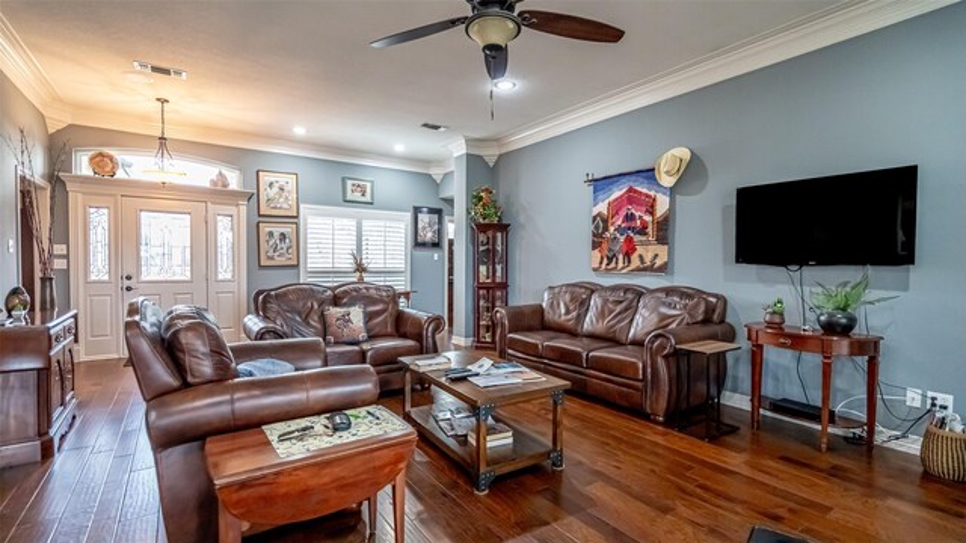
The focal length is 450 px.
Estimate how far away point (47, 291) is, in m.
3.60
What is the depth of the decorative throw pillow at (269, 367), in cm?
223.9
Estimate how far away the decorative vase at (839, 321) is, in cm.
284.2
